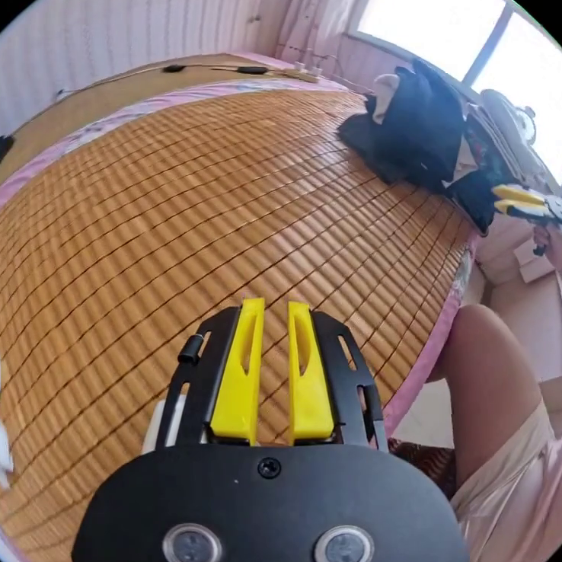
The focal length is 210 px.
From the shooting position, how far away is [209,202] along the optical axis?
39.0cm

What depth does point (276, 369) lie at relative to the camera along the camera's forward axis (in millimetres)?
273

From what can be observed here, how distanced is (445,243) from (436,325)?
11.39 inches

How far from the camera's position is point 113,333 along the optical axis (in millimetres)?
245

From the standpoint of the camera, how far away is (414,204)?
56.3 cm

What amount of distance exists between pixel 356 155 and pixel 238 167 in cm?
40.6

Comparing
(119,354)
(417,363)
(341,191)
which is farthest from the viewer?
(341,191)

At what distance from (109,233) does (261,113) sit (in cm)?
64.8

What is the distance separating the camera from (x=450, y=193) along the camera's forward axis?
626mm

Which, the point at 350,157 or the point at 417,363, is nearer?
the point at 417,363

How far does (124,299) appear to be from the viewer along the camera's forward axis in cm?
27.1

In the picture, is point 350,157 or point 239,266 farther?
point 350,157

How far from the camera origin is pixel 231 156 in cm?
47.4

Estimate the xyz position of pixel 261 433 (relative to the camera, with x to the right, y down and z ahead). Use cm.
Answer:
(-2.4, 19.0, 22.6)

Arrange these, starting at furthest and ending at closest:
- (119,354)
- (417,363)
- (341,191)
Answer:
(341,191) → (417,363) → (119,354)

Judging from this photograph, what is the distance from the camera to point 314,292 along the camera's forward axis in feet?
1.14

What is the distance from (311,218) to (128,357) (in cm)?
40.0

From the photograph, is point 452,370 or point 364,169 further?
point 364,169

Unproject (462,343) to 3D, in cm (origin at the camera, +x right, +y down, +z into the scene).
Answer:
(42.6, 13.4, 38.2)

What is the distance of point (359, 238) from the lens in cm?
43.1

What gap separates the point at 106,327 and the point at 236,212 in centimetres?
29.7

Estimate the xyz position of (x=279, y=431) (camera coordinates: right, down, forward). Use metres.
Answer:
(-0.002, 0.193, 0.235)

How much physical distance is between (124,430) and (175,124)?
2.492ft
